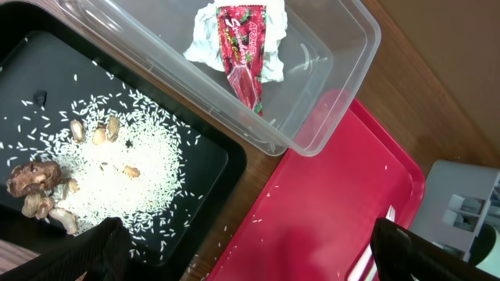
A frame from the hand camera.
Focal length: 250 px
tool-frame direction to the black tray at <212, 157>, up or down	down
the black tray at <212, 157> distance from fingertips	23cm
